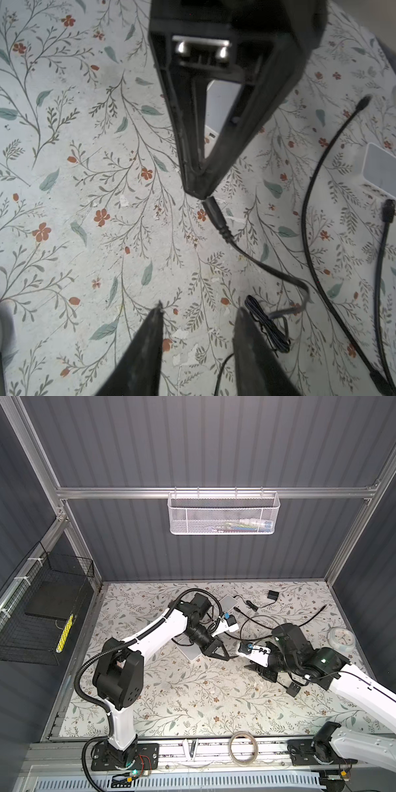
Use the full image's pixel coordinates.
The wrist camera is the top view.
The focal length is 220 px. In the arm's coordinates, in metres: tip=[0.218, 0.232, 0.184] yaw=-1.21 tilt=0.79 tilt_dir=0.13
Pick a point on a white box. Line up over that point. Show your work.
White box: pixel (390, 178)
Spot straight below the gripper: (163, 285)
Offset right in the picture ≈ 0.344 m
Offset up in the picture ≈ 0.138 m
Picture right, in the arm's axes = (cos(yaw), sin(yaw)) = (cos(-1.21), sin(-1.21)) = (0.353, -0.936)
Picture up, in the arm's axes = (-sin(yaw), cos(yaw)) = (0.936, 0.353)
Move = offset right × picture right + offset up × picture up = 0.344 × (0.353, -0.936) + 0.138 × (0.936, 0.353) = (0.251, -0.273) m
Target = tip + move = (0.218, 0.232) + (0.251, -0.273) = (0.469, -0.041) m
Distance to move = √(0.251² + (-0.273)²) = 0.371 m
Lined up already (within 0.02 m)? 0.371 ≥ 0.02, so no
